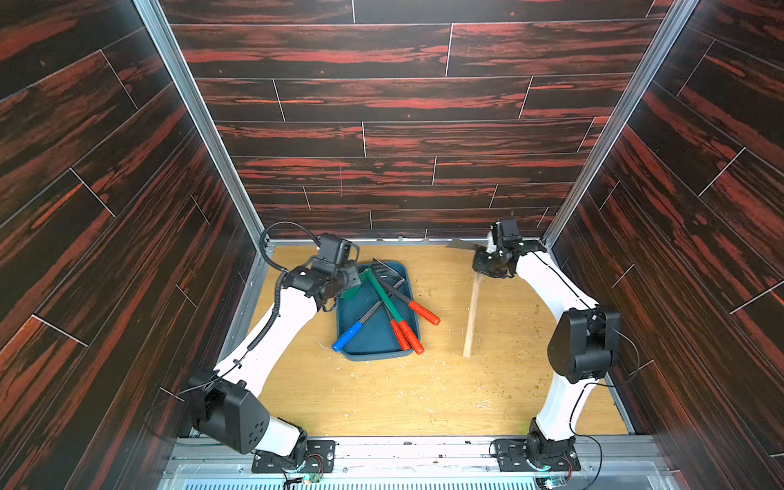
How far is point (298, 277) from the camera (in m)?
0.55
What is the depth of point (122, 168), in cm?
61.9
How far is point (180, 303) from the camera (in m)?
0.80
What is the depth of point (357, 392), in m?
0.86
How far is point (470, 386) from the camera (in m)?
0.87
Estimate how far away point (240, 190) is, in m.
1.04
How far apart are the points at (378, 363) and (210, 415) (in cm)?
52.5
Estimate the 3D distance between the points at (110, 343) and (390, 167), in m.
0.83
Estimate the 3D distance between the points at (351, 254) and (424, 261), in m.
0.55
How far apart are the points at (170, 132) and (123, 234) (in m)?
0.31
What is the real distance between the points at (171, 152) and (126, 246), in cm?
28.3
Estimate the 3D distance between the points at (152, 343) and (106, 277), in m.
0.19
